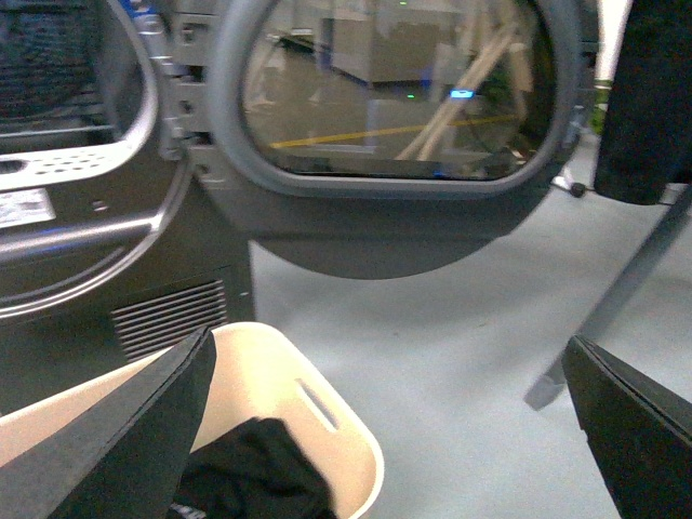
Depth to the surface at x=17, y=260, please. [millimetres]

Depth: 517 millimetres.

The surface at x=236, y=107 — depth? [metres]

The surface at x=236, y=107 sits about 0.437 metres away.

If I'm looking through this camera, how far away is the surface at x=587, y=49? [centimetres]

Looks like 48.8 centimetres.

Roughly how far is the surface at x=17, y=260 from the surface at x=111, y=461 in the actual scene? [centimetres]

Around 58.1 centimetres, point to point.

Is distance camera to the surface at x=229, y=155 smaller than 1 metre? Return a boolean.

true

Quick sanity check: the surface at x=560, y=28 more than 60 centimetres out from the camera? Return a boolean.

false

